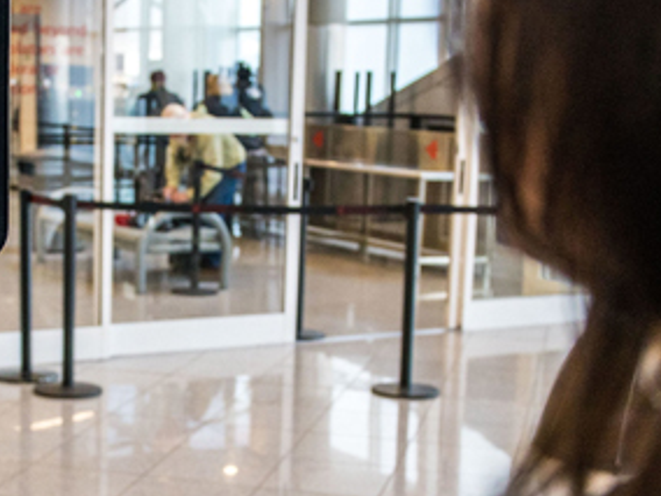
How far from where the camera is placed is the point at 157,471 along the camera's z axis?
4.53 meters

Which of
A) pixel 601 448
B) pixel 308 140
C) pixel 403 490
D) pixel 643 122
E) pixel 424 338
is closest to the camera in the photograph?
pixel 643 122

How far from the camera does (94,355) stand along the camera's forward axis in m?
6.37

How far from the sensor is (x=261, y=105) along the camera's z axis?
6.95m

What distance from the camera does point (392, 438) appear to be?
5198 mm

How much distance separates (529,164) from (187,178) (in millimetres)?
6308

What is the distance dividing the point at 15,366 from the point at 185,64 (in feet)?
6.41

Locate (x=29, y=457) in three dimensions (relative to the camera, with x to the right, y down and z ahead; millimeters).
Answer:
(-1190, 836, 4577)

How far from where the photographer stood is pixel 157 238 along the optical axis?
705 cm

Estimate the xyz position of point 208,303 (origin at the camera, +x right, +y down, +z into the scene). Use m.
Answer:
(-0.72, 0.33, 6.99)

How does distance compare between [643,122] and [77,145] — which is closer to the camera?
[643,122]

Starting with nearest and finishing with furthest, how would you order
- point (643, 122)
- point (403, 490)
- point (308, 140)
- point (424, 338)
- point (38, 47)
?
1. point (643, 122)
2. point (403, 490)
3. point (38, 47)
4. point (424, 338)
5. point (308, 140)

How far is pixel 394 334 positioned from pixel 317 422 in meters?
2.23

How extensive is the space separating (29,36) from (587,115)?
5.95m

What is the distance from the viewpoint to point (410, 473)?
15.5 feet

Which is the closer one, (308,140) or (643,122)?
(643,122)

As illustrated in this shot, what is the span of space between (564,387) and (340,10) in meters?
7.65

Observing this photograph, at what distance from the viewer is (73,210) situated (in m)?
5.33

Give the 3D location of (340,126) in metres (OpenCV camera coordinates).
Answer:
(0.07, -0.94, 9.37)

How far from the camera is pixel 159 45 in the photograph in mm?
6524

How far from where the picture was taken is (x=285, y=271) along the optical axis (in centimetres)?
713

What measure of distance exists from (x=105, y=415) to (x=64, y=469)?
80 centimetres

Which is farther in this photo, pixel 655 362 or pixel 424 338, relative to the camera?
pixel 424 338
